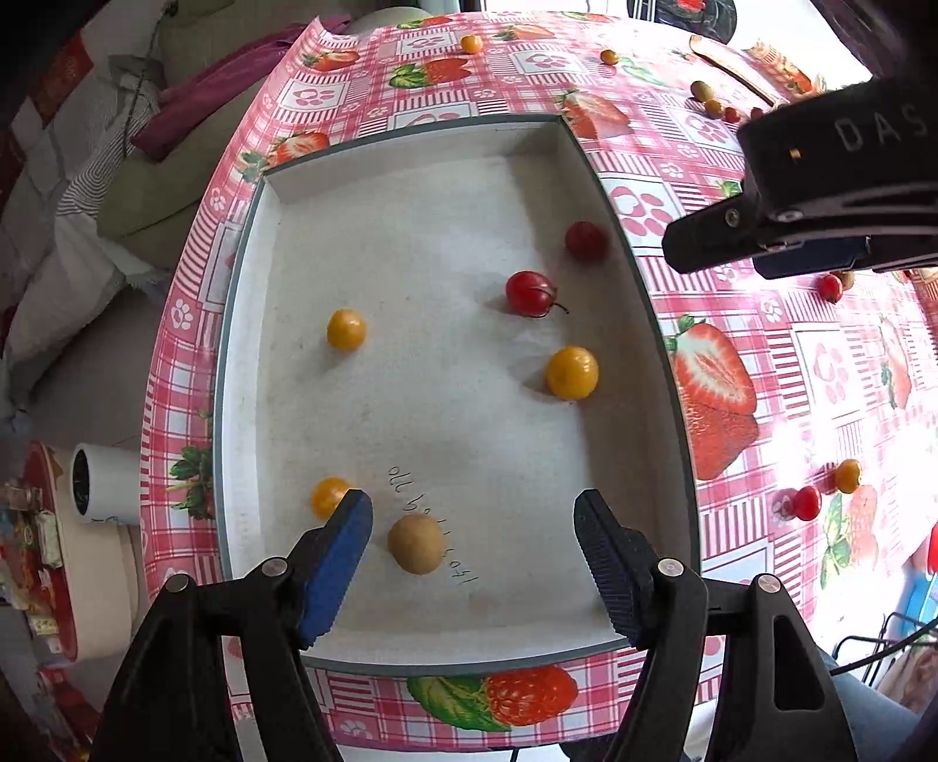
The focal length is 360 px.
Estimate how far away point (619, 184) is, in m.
0.200
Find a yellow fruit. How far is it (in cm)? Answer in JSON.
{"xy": [571, 368], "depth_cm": 15.0}
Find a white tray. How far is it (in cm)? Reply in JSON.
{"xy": [408, 228], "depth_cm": 19.9}
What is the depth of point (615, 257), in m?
0.163
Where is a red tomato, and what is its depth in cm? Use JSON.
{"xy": [587, 242], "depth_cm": 17.3}
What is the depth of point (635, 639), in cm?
6.0
